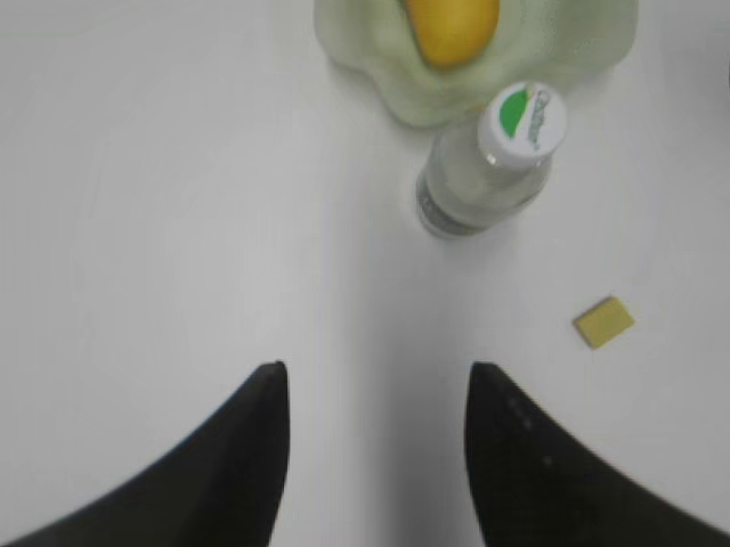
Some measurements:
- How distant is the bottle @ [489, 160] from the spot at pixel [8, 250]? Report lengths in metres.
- 0.324 m.
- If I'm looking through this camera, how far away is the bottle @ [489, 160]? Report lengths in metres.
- 0.238 m.
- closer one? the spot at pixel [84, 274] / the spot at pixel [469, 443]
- The spot at pixel [469, 443].
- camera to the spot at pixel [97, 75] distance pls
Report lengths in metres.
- 0.387 m.
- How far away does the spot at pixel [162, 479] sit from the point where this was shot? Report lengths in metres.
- 0.075 m.
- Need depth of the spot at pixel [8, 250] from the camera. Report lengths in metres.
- 0.377 m.
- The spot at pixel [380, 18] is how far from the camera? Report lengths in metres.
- 0.383 m.
